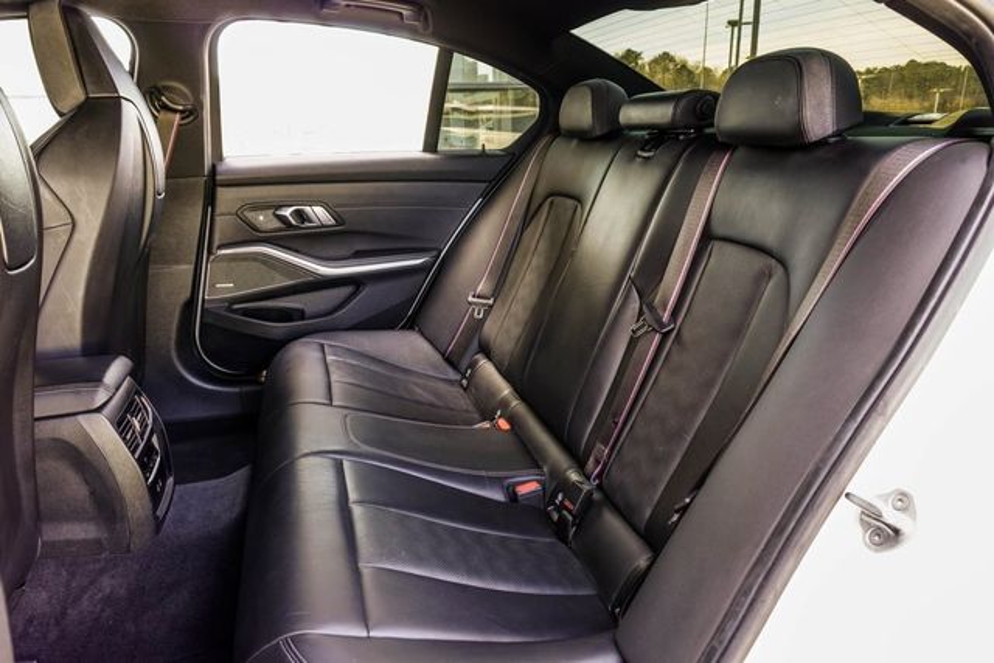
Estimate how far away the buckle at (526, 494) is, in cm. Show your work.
Endpoints: (507, 490), (544, 490)
Actual size ≈ 7.2 cm
Size in the image = 544 - 507 = 37 px
Focal length ≈ 660 px
Depth = focal length · actual size / size in the image = 660 · 7.2 / 37 = 128.4 cm
